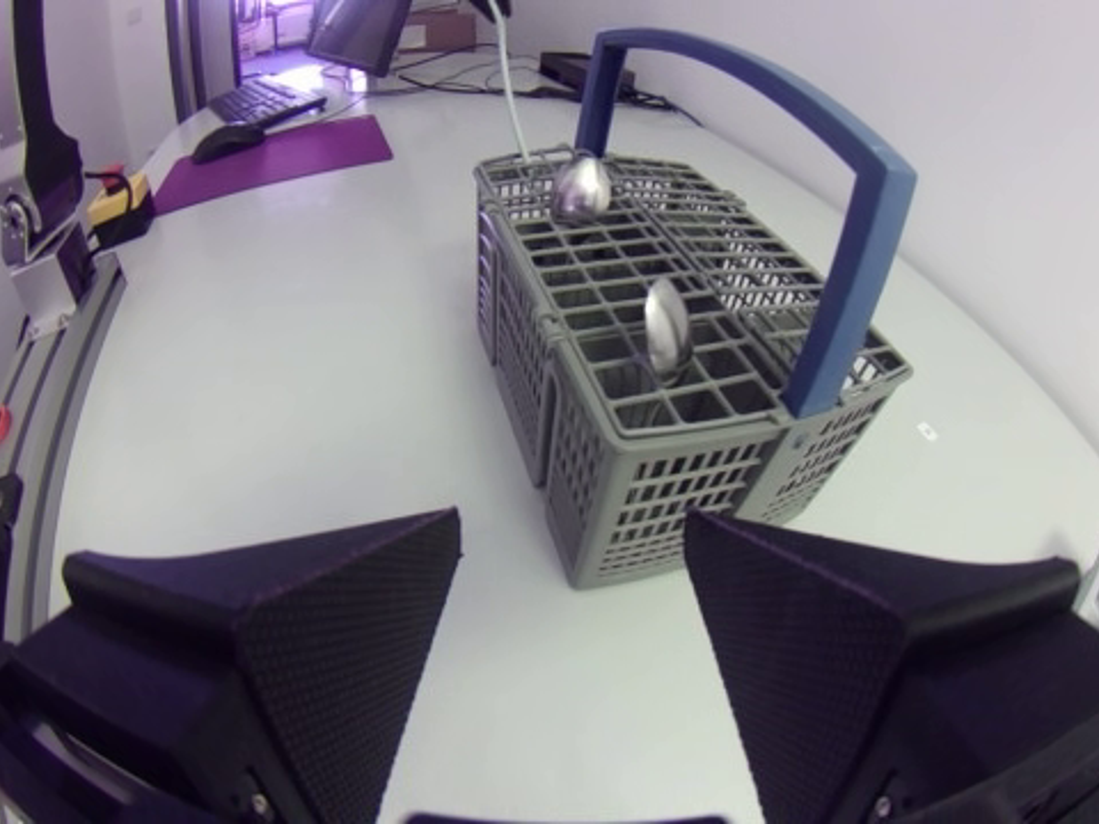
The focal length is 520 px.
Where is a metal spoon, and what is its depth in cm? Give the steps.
Position in the image: (582, 179)
Opposite edges: (552, 186), (610, 186)
Size in the image = 610 − 552 = 58 px
Physical size ≈ 2.7 cm
Distance from the camera = focal length × physical size / size in the image = 520 × 2.7 / 58 = 24.2 cm
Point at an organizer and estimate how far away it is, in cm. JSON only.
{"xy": [729, 438], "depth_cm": 16.4}
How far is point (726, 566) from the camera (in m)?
0.089
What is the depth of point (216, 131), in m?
0.583
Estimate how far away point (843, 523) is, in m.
0.279
